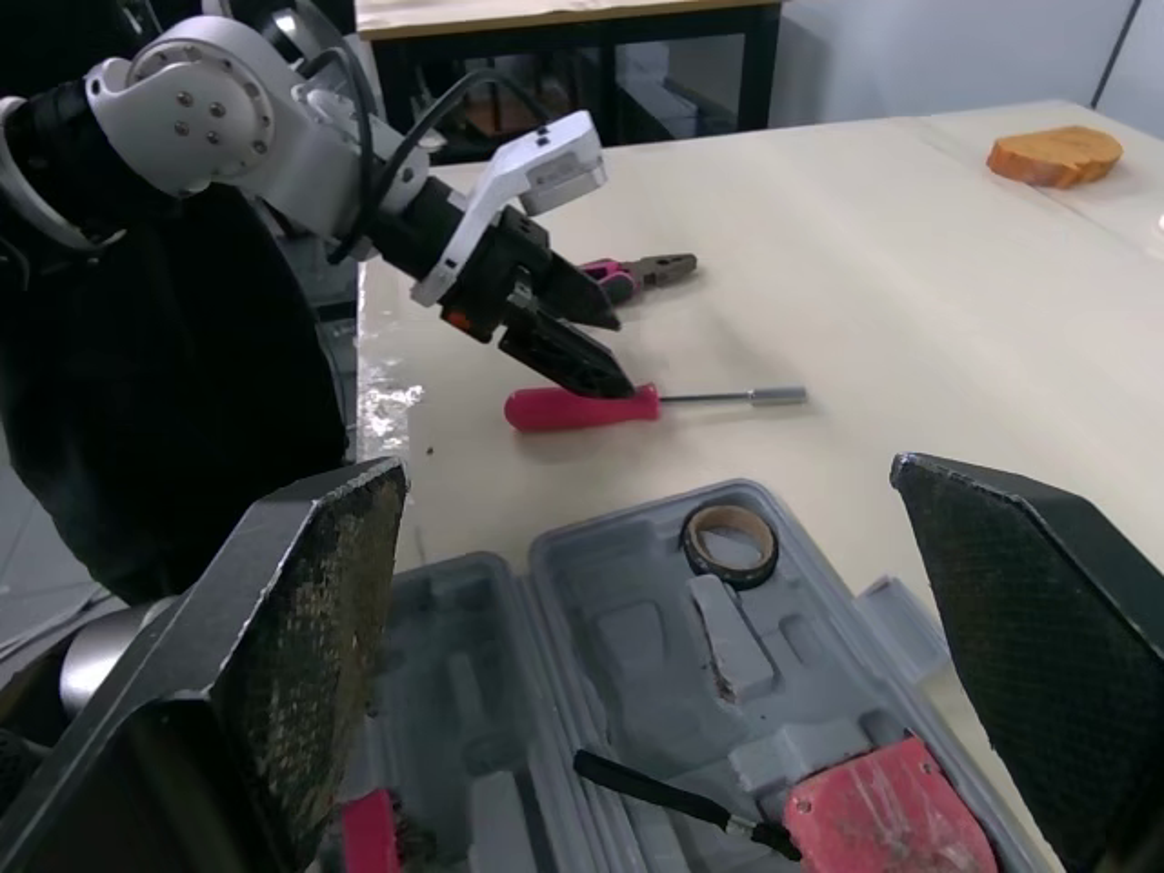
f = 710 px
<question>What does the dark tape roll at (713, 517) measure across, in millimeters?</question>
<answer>43 mm.</answer>
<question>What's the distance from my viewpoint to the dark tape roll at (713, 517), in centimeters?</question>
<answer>33.2 cm.</answer>
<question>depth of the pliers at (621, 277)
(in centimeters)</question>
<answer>49.1 cm.</answer>
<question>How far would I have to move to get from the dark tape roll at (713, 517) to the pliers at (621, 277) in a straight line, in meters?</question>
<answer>0.220 m.</answer>
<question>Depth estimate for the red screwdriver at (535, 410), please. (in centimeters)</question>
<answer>39.3 cm.</answer>
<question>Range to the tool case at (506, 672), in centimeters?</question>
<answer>27.8 cm.</answer>
